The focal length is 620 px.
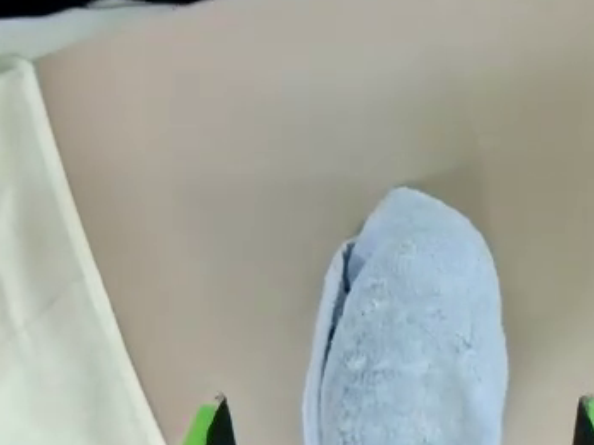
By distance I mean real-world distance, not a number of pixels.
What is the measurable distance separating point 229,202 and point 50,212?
0.103 m

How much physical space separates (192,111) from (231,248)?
0.236ft

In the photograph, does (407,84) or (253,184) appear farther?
(253,184)

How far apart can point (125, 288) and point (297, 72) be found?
0.163m

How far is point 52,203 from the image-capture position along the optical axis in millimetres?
322

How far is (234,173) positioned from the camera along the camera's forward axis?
0.302m

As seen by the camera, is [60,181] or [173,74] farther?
[60,181]

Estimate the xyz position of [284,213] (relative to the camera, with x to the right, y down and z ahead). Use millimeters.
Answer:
(-6, -4, 301)

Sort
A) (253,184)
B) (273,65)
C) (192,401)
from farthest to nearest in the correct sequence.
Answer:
(192,401)
(253,184)
(273,65)

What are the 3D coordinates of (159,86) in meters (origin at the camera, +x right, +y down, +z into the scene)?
(-0.069, -0.067, 0.298)

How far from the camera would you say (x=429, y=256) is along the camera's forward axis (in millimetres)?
176

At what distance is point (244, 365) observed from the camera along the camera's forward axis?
0.342 meters

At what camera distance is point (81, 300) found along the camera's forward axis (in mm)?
335

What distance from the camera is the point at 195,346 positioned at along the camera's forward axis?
0.348m

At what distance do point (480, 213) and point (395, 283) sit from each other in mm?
121

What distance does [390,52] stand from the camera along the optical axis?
0.258 metres

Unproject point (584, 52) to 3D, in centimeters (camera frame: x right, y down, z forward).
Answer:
(11.7, -7.3, 23.1)

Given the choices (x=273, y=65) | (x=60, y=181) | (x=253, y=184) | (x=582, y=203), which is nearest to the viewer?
(x=582, y=203)

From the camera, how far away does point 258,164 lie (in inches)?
11.66

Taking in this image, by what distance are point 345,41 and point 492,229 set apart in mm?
107

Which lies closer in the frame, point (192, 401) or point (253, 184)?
point (253, 184)

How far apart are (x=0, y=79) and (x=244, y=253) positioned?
16.0cm

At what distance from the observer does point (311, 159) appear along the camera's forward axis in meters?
0.287
